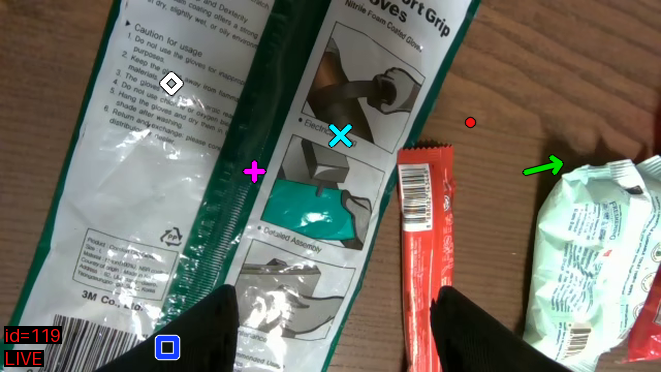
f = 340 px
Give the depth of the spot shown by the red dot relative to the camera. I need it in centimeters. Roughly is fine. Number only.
17
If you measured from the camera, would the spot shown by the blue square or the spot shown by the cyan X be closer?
spot shown by the blue square
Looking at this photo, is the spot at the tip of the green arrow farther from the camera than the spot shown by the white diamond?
Yes.
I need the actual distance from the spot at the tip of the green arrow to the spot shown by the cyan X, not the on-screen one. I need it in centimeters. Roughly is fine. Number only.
13
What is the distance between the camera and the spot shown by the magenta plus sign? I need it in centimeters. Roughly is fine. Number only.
14
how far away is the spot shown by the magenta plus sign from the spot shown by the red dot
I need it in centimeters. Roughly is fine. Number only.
11
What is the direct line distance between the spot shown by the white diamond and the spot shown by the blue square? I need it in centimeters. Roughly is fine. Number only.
10
